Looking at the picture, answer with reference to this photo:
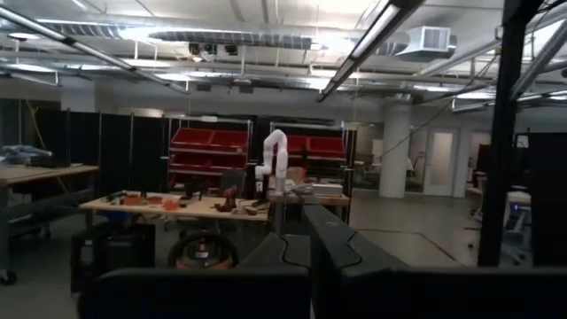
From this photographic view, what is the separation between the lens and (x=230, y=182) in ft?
11.484

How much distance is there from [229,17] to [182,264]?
3.361m

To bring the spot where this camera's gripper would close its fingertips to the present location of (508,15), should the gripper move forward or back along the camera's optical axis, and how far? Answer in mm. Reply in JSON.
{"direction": "forward", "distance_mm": 524}

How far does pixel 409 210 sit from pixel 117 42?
19.693 feet

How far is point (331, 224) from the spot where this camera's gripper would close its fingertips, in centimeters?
3.0

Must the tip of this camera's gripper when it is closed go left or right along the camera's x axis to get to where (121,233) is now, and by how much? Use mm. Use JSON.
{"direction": "left", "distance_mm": 1689}

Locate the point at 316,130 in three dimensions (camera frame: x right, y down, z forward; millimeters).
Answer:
(527, -528, 4838)

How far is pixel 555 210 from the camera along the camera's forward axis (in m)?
2.359

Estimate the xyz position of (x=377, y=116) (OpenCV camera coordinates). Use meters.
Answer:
(1.925, -0.948, 5.961)

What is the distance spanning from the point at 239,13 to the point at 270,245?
4.479m

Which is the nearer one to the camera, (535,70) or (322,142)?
(535,70)

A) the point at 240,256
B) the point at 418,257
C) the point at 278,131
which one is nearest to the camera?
the point at 278,131

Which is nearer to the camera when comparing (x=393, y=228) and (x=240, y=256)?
(x=240, y=256)

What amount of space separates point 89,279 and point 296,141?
127.89 inches

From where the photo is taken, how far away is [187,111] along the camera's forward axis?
5.763 metres

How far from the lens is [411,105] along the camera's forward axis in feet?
19.653

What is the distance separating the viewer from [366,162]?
239.08 inches

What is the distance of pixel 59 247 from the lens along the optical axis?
142.78 inches

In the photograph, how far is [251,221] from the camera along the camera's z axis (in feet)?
9.334

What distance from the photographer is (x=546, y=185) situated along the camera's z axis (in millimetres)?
2435

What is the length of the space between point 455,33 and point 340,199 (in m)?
2.989

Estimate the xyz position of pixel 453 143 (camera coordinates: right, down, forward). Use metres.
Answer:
(3.566, -0.384, 6.053)

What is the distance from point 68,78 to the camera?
5486 mm

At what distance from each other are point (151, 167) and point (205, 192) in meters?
1.567

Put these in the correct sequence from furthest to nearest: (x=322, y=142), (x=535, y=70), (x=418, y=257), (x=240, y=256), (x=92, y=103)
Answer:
(x=92, y=103) > (x=322, y=142) > (x=418, y=257) > (x=240, y=256) > (x=535, y=70)

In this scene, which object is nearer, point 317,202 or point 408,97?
point 317,202

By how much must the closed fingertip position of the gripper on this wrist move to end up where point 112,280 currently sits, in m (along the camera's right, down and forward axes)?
(-0.031, -0.005, -0.075)
